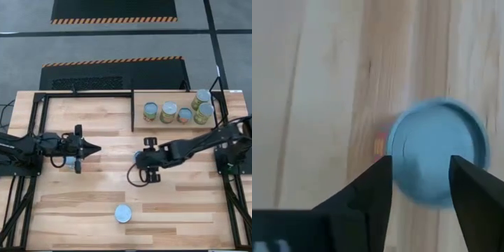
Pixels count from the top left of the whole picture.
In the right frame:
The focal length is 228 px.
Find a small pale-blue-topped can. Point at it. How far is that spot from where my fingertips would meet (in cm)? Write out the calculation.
Where the fingertips would meet: pixel (423, 167), depth ≈ 10.9 cm
Small pale-blue-topped can: pixel (437, 152), depth ≈ 13.6 cm
Forward = object depth − fingertip depth = 13.6 − 10.9 = 2.7 cm
Right of the fingertips ≈ 1.1 cm
Down from the fingertips ≈ -0.4 cm
Total distance = √(forward² + right² + down²) = √(2.7² + 1.1² + (-0.4)²) = 2.9 cm
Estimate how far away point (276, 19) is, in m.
0.162
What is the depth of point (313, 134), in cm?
16.2
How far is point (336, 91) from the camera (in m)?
0.169
